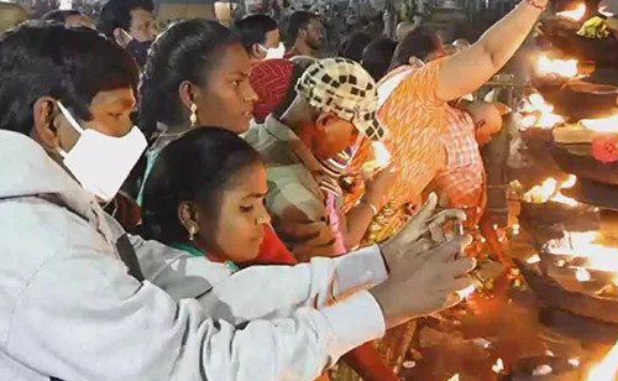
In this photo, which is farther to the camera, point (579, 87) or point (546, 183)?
point (546, 183)

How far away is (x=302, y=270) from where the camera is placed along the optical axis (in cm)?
253

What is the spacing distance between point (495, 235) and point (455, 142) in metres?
1.41

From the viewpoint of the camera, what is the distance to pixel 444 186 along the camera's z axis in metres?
5.89

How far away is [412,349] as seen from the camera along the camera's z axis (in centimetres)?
611

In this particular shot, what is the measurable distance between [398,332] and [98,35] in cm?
374

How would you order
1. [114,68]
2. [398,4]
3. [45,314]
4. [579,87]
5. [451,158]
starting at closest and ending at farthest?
1. [45,314]
2. [114,68]
3. [579,87]
4. [451,158]
5. [398,4]

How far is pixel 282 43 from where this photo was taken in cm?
867

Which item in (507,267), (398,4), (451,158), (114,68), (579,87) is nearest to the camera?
(114,68)

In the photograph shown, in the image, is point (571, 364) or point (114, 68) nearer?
point (114, 68)

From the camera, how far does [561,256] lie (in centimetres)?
366

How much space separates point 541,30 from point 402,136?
168 centimetres

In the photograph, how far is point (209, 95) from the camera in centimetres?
370

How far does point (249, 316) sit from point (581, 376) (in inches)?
65.4

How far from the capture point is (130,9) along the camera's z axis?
6.57 metres

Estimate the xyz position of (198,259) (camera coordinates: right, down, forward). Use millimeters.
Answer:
(-307, 191, 2659)

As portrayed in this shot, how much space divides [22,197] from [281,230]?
1.81 meters

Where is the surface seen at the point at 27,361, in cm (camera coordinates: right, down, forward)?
(-53, 33, 183)

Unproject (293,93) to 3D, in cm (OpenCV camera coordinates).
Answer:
(-7, -46, 458)

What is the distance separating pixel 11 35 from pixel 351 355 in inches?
82.1

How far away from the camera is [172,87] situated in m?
3.77

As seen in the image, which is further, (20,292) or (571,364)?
(571,364)

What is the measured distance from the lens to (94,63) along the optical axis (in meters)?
2.13
